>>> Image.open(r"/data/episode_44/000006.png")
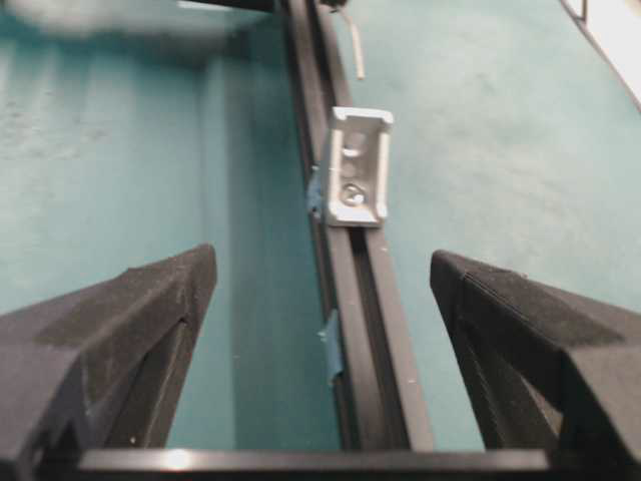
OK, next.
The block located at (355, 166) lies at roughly 9 in from the camera.
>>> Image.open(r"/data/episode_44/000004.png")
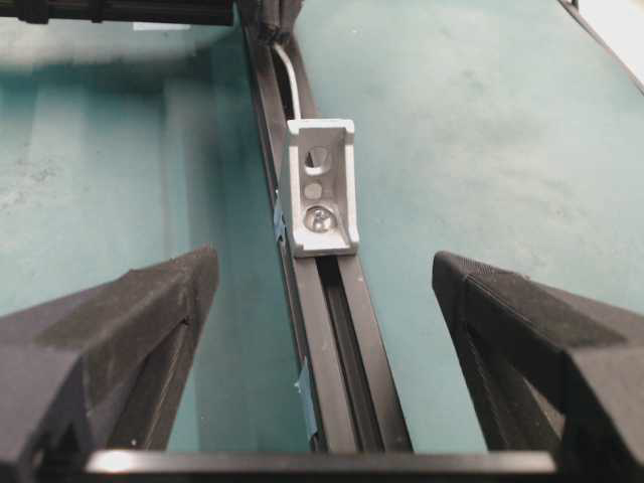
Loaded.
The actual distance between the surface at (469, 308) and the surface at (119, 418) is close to 3 in.
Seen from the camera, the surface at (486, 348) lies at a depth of 5 in.
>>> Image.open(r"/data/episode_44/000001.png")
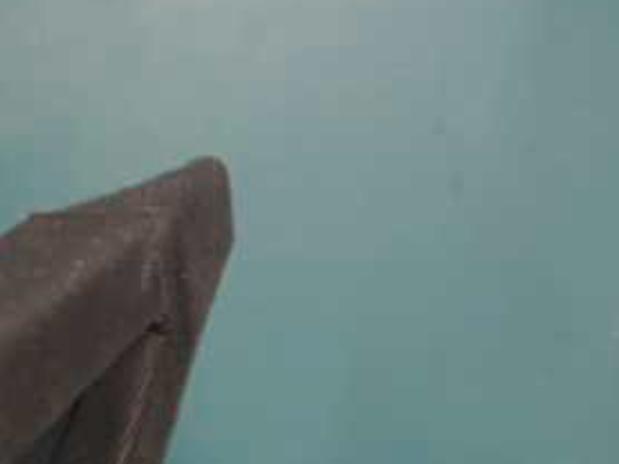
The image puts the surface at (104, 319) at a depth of 5 in.
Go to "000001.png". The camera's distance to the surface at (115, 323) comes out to 5 in.
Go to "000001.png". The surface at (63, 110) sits 12 in from the camera.
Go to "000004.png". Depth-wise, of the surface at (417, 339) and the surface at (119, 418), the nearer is the surface at (119, 418).
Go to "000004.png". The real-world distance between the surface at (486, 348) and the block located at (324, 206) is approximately 3 in.
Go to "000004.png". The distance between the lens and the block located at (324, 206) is 7 in.
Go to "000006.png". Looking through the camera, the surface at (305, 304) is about 9 in away.
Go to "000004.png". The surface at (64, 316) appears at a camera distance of 4 in.
